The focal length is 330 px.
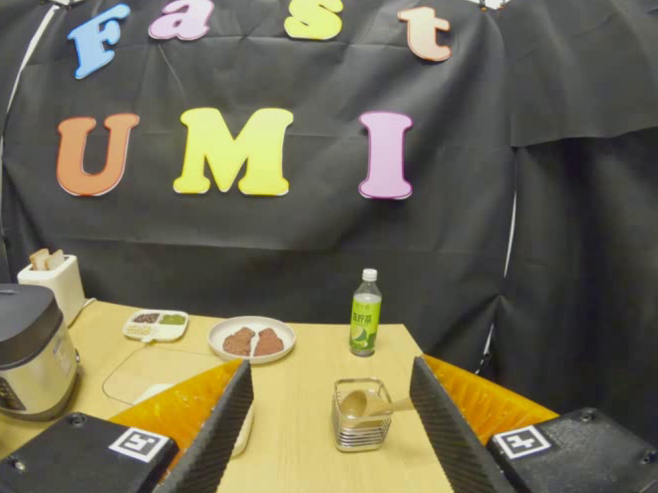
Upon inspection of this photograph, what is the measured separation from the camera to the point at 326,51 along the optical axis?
88.3 centimetres

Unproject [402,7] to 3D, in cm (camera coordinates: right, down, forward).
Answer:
(29.2, -105.4, 88.0)

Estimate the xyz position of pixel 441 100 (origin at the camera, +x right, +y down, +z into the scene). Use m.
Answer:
(0.375, -0.549, 0.909)

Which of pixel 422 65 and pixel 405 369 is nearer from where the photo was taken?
pixel 405 369

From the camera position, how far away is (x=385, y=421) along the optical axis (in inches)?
14.45

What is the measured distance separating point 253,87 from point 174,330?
847mm

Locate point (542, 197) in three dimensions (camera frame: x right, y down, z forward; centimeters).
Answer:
(66.0, -16.7, 81.3)

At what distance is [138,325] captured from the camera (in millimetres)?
672

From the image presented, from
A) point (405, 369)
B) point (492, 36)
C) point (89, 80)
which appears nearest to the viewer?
point (405, 369)

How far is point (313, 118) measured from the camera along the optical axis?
927 millimetres

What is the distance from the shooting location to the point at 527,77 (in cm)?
78.5

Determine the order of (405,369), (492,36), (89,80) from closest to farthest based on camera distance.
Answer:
(405,369), (89,80), (492,36)

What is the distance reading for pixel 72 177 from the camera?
0.76 meters

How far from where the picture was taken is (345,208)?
0.95m

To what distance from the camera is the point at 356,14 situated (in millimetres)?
870

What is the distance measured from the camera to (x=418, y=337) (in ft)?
3.31

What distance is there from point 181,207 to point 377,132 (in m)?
0.66

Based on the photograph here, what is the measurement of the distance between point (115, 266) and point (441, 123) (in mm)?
1179

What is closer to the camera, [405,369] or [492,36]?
[405,369]

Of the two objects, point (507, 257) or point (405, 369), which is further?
point (507, 257)

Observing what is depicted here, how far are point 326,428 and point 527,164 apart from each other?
1007mm

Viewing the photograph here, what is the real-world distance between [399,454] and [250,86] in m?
1.12

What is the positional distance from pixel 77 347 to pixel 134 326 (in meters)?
0.17
